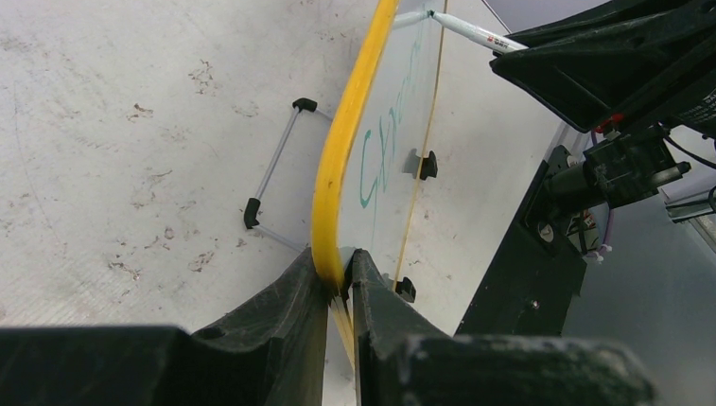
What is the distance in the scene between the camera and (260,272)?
33.9 cm

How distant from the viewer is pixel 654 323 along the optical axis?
618 mm

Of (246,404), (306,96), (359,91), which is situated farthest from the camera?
(306,96)

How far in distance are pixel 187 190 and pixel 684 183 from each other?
0.872m

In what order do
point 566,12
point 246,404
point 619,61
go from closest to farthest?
point 246,404
point 619,61
point 566,12

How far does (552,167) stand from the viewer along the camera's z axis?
0.607 m

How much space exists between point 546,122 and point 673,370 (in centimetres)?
41.5

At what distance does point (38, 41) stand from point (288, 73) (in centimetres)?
21.3

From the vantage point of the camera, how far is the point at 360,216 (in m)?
0.145

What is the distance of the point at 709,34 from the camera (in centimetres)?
22.1

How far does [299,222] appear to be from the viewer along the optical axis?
375 millimetres

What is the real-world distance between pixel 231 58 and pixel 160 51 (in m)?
0.065

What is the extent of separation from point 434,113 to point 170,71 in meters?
0.312

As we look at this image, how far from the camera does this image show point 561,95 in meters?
0.279

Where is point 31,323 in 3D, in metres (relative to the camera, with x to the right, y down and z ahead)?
(-0.207, 0.076, 0.252)

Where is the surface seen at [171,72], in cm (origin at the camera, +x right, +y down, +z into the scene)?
(-16.7, -11.7, 36.3)

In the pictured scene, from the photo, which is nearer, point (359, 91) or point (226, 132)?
point (359, 91)

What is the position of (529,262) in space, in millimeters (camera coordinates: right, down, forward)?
(216, 75, 517)

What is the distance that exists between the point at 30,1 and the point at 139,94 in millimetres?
107

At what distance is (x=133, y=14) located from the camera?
1.196ft

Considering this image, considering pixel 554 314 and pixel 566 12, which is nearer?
pixel 554 314

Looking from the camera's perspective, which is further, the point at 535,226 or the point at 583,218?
the point at 583,218

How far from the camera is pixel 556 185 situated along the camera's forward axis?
566mm
